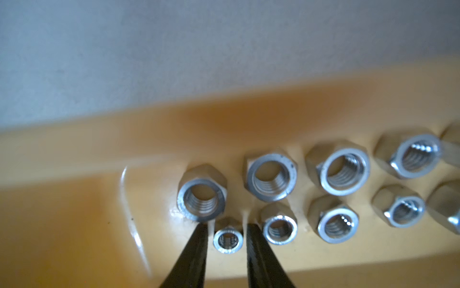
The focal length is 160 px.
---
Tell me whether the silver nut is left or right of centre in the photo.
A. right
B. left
A
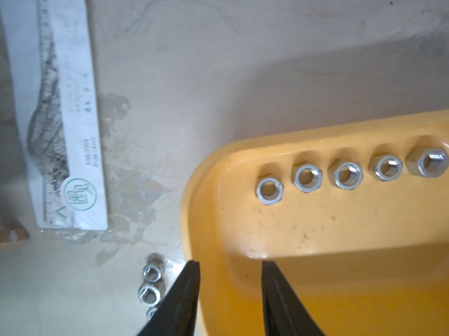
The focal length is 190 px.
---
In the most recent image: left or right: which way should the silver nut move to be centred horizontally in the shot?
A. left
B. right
A
